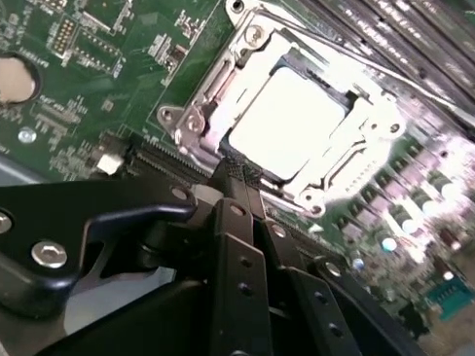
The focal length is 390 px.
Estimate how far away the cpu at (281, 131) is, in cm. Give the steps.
Actual size ≈ 4.4 cm
Edge pixels: (257, 164), (317, 84)
Apparent size = √((317 − 257)² + (164 − 84)²) = 100 px
Depth = focal length × actual size / apparent size = 390 × 4.4 / 100 = 17.2 cm
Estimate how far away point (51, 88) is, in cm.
17.6
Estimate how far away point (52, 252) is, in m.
0.073
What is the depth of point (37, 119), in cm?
18.4
